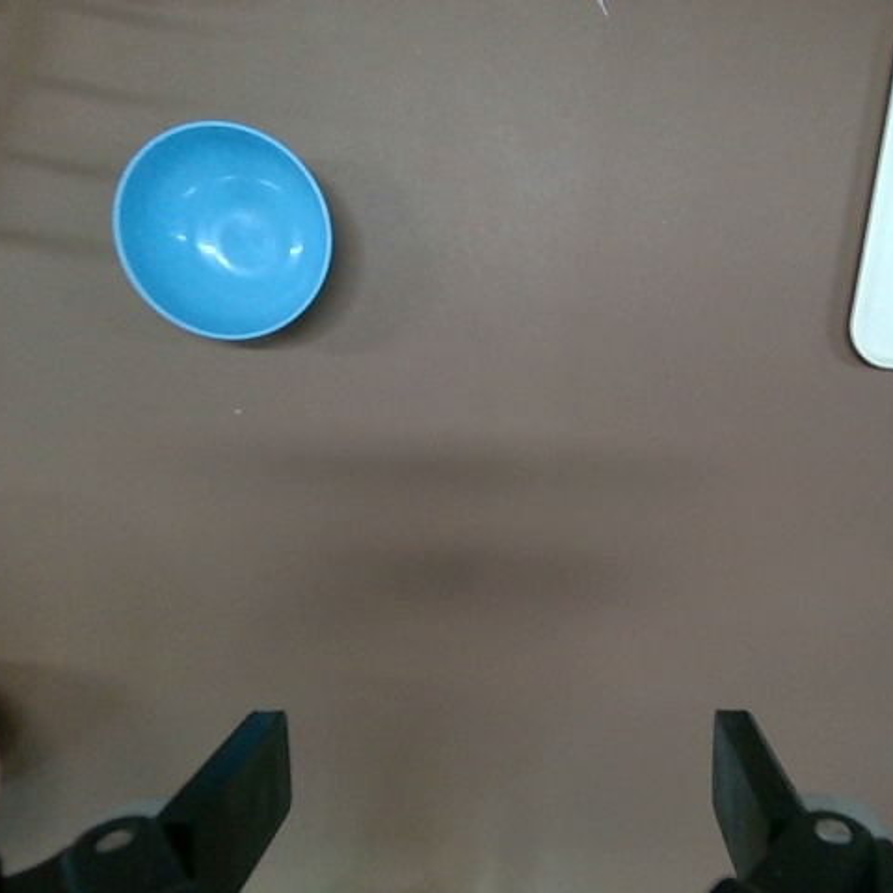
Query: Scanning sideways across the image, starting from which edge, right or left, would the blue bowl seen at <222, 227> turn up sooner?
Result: Left
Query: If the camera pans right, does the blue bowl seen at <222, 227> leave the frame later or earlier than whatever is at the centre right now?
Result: Earlier
